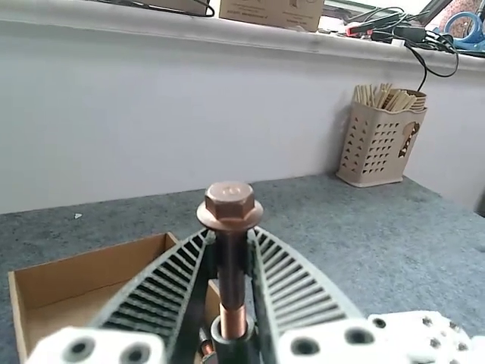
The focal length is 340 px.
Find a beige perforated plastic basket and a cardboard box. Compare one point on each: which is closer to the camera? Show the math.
Beige perforated plastic basket: at (381, 136), depth ≈ 63.0 cm
Cardboard box: at (56, 295), depth ≈ 32.7 cm
Depths: 32.7 < 63.0
Closer to the camera: cardboard box
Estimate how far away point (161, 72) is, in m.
0.461
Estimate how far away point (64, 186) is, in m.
0.469
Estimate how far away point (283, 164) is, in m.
0.648
